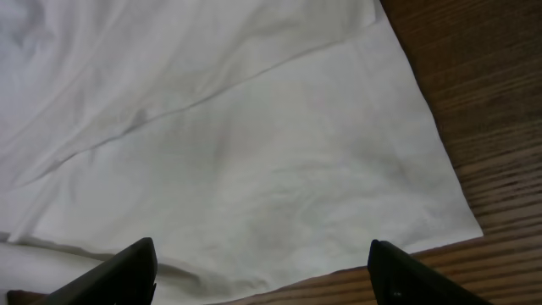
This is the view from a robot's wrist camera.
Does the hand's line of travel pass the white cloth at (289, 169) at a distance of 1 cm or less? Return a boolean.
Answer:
False
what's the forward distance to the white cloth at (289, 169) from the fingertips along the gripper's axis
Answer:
About 9.0 cm, forward only.
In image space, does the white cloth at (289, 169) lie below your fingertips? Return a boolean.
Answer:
False.
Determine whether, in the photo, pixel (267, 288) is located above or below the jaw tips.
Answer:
Pixel (267, 288) appears below the jaw tips in the photo.
